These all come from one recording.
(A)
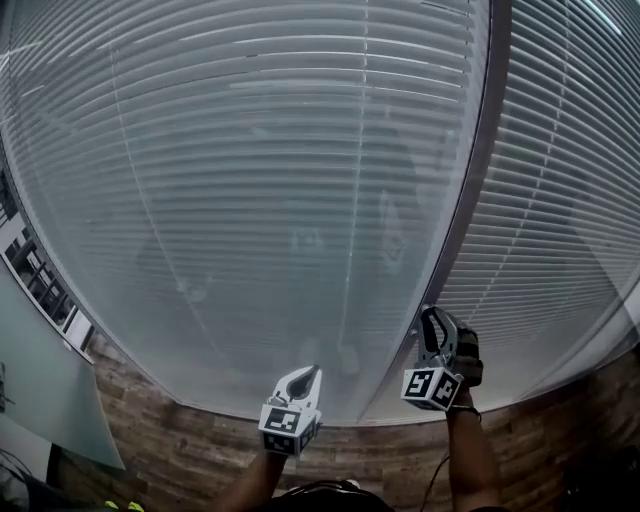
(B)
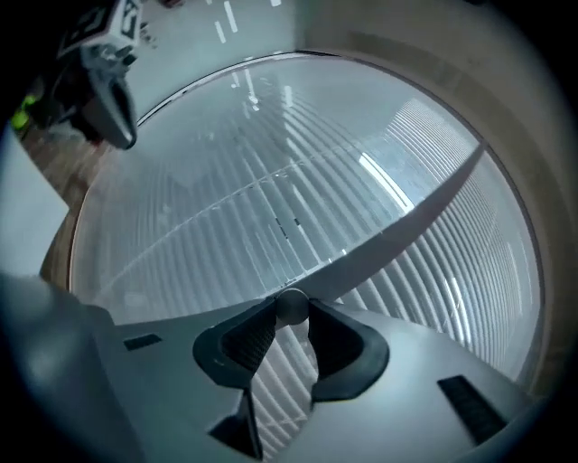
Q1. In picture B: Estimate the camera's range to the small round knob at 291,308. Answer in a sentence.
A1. The camera is 0.108 meters from the small round knob at 291,308.

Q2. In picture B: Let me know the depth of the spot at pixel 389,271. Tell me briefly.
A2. Somewhere near 0.117 meters.

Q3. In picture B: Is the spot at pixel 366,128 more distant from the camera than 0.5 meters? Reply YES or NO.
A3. NO

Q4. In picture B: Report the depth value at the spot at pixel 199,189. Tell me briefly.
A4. 0.196 meters, roughly.

